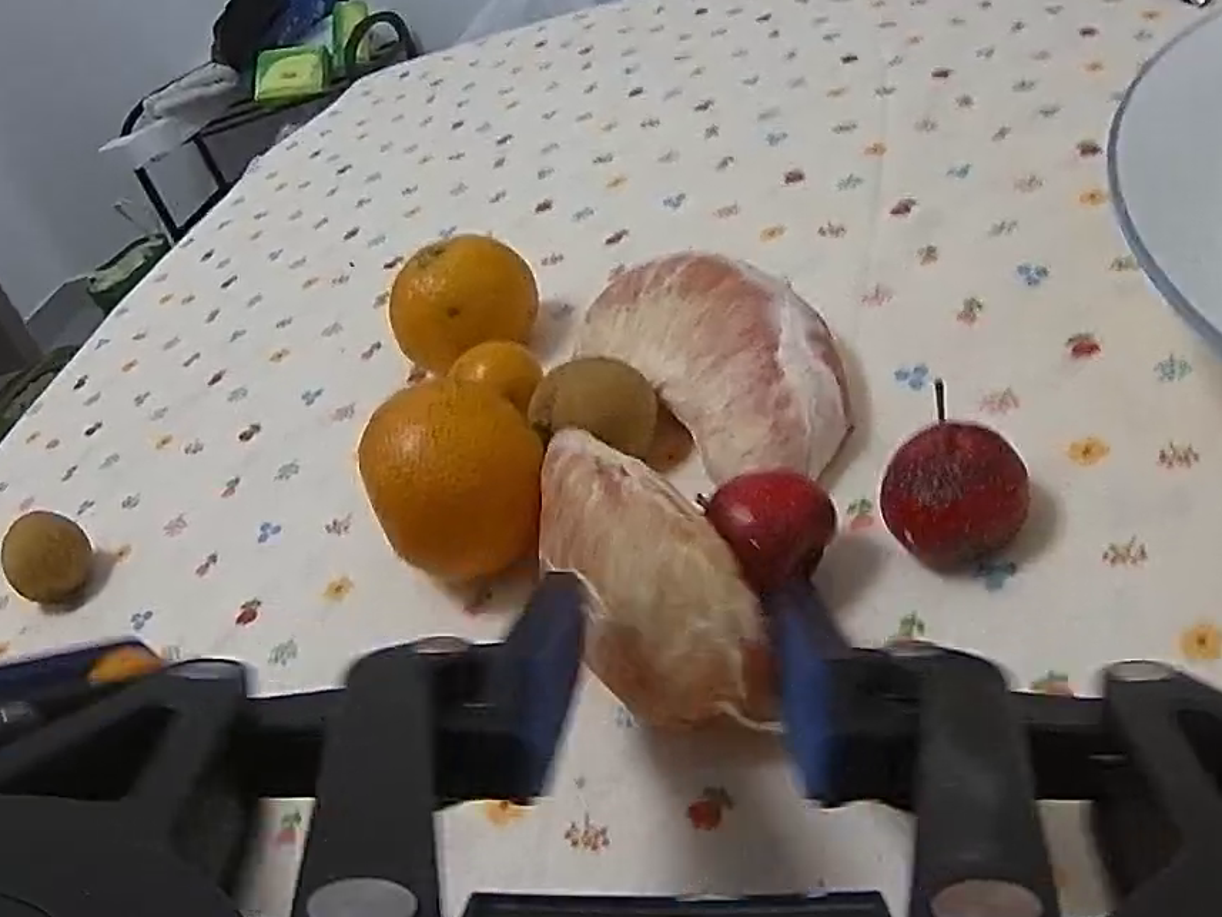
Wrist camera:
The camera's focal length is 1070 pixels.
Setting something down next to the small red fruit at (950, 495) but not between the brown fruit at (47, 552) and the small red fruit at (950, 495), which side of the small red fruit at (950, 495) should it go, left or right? right
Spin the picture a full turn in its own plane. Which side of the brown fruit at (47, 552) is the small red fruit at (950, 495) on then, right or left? right
